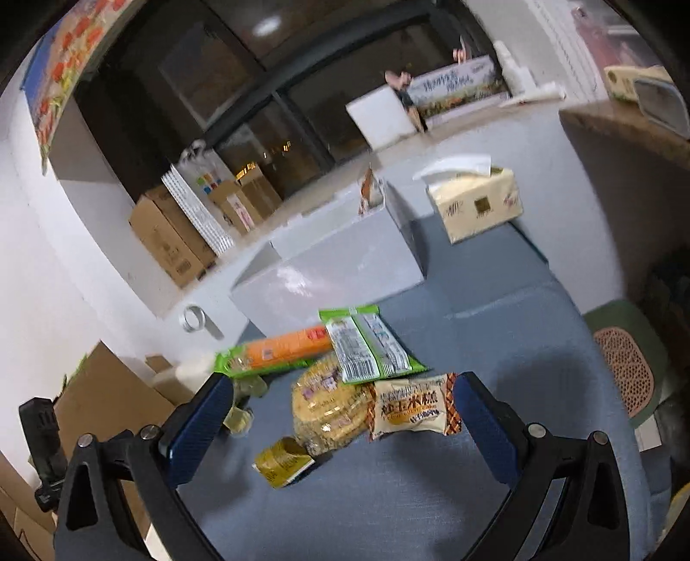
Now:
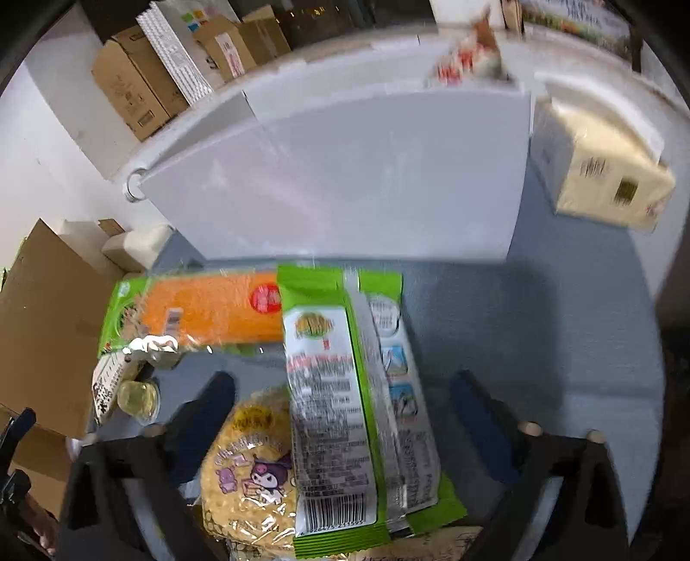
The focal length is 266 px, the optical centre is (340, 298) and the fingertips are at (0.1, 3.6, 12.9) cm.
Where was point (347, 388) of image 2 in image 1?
[356, 335]
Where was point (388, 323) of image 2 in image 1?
[371, 318]
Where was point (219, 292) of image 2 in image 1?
[290, 337]
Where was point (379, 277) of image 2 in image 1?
[365, 307]
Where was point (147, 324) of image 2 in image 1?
[251, 358]
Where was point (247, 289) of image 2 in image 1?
[305, 333]
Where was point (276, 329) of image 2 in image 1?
[323, 344]
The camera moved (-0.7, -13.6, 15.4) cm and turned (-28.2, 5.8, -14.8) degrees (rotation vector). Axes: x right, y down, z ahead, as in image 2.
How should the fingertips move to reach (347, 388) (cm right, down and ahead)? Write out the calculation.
In image 1: (356, 335)
Lens distortion: small
Without the rotation = (356, 335) rotated by (28.2, -5.8, 14.8) degrees = (336, 201)
Disparity in y = 201 - 388 = -187 px
Pixels from centre = 201 - 298 = -97 px
Depth = (focal length * move down - pixels from centre * move ahead) / disparity = (266 * (-13.6) - (-97) * 15.4) / (-187) = (-3617.6 - (-1493.8)) / (-187) = -2123.8 / (-187) = 11.4 cm
Right of the camera = (x - centre x) * depth / focal length = (347 - 340) * 11.4 / 266 = 0.3 cm
Down from the camera = (y - centre y) * depth / focal length = (388 - 298) * 11.4 / 266 = 3.9 cm
From the fingertips = (right, down, depth) - fingertips = (0.3, 3.9, 11.4) - (0.1, 3.6, 12.9) = (0.2, 0.3, -1.5) cm
Is that point where the fingertips would close? yes
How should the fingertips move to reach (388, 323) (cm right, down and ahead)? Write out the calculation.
In image 1: (371, 318)
Lens distortion: small
Without the rotation = (371, 318) rotated by (28.2, -5.8, 14.8) degrees = (357, 187)
Disparity in y = 187 - 323 = -136 px
Pixels from centre = 187 - 298 = -111 px
Depth = (focal length * move down - pixels from centre * move ahead) / disparity = (266 * (-13.6) - (-111) * 15.4) / (-136) = (-3617.6 - (-1709.4)) / (-136) = -1908.2 / (-136) = 14.0 cm
Right of the camera = (x - centre x) * depth / focal length = (388 - 340) * 14.0 / 266 = 2.5 cm
Down from the camera = (y - centre y) * depth / focal length = (323 - 298) * 14.0 / 266 = 1.3 cm
From the fingertips = (right, down, depth) - fingertips = (2.5, 1.3, 14.0) - (0.1, 3.6, 12.9) = (2.4, -2.3, 1.1) cm
Is that point where the fingertips would close? no
